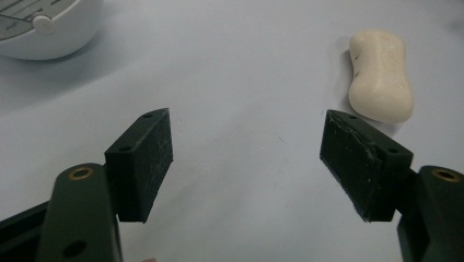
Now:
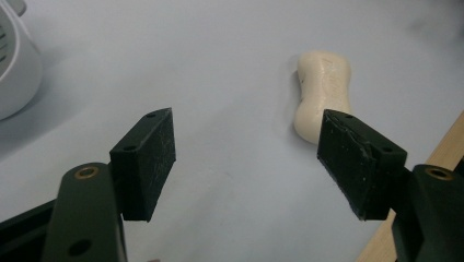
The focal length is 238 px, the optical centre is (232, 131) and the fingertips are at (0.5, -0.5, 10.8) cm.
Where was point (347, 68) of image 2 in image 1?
[403, 45]
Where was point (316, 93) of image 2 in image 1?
[374, 66]
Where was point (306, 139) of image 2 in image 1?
[361, 112]
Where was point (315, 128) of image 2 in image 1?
[374, 100]
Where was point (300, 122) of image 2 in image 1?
[355, 96]
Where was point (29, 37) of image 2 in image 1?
out of view
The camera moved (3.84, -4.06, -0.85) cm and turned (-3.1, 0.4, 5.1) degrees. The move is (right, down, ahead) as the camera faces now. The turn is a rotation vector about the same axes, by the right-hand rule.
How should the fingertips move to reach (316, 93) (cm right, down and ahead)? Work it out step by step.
Match in image 1: (374, 66)
Lens distortion: small
With the camera's turn undone = (374, 66) rotated by (3.1, -0.4, -5.1) degrees = (367, 40)
Shift in y = 40 - 93 = -53 px
Pixels from centre = 40 - 131 = -91 px
Depth = (focal length * move down - pixels from centre * move ahead) / shift = (238 * (-4.06) - (-91) * (-0.85)) / (-53) = (-966.28 - 77.35) / (-53) = -1043.63 / (-53) = 19.7 cm
Right of the camera = (x - centre x) * depth / focal length = (316 - 232) * 19.7 / 238 = 7.0 cm
Down from the camera = (y - centre y) * depth / focal length = (93 - 131) * 19.7 / 238 = -3.1 cm
From the fingertips = (right, down, depth) - fingertips = (7.0, -3.1, 19.7) - (0.5, -0.5, 10.8) = (6.5, -2.6, 8.9) cm
Would the fingertips close on that exact spot? no
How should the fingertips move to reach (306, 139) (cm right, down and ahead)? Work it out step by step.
Match in image 1: (361, 112)
Lens distortion: small
With the camera's turn undone = (361, 112) rotated by (3.1, -0.4, -5.1) degrees = (357, 88)
Shift in x = 357 - 306 = 51 px
Pixels from centre = 357 - 232 = 125 px
Depth = (focal length * move right - pixels from centre * move ahead) / shift = (238 * 3.84 - 125 * (-0.85)) / 51 = (913.92 - (-106.25)) / 51 = 1020.17 / 51 = 20.0 cm
Right of the camera = (x - centre x) * depth / focal length = (306 - 232) * 20.0 / 238 = 6.2 cm
Down from the camera = (y - centre y) * depth / focal length = (139 - 131) * 20.0 / 238 = 0.7 cm
From the fingertips = (right, down, depth) - fingertips = (6.2, 0.7, 20.0) - (0.5, -0.5, 10.8) = (5.7, 1.2, 9.2) cm
Would the fingertips close on that exact spot? no
